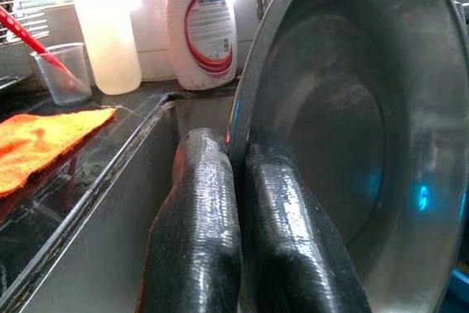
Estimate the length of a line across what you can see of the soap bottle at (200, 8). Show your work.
Real size ≈ 8.4 cm
Edges: (166, 12), (232, 6)
Size in pixels = √((232 − 166)² + (12 − 6)²) = 66 px
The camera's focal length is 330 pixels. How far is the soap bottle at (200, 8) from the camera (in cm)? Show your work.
Depth = focal length × real size / size in pixels = 330 × 8.4 / 66 = 42.0 cm
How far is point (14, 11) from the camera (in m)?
0.424
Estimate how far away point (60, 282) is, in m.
0.196
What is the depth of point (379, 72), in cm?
17.5
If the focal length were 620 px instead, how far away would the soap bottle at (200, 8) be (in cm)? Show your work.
Depth = focal length × real size / size in pixels = 620 × 8.4 / 66 = 78.9 cm
